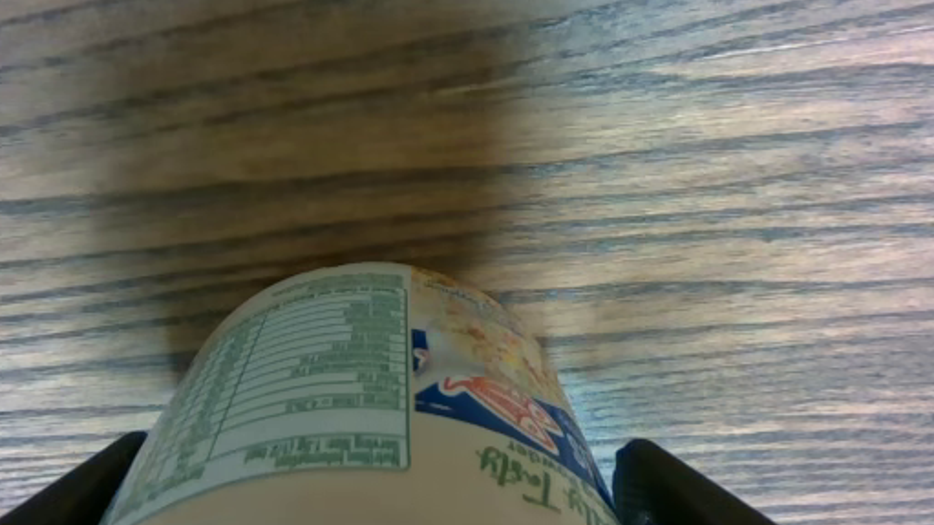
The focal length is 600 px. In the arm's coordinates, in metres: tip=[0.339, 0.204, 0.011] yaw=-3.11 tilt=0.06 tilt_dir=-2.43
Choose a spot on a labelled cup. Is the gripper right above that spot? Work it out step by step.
Labelled cup: at (359, 383)
Going straight down, the gripper lands at: (401, 403)
Error right in the image ≈ -0.005 m
Error up in the image ≈ 0.027 m
Image right, in the arm's axes = (cos(yaw), sin(yaw)) = (cos(-3.11), sin(-3.11)) = (-1.000, -0.032)
Image up, in the arm's axes = (-sin(yaw), cos(yaw)) = (0.032, -1.000)
Move = error right * image right + error up * image up = -0.005 * (-1.000, -0.032) + 0.027 * (0.032, -1.000) = (0.006, -0.027) m
New position = tip + move = (0.339, 0.204) + (0.006, -0.027) = (0.345, 0.177) m
Length of the move = sqrt(0.006^2 + (-0.027)^2) = 0.028 m
Lined up (within 0.02 m)? 0.028 >= 0.02, so no
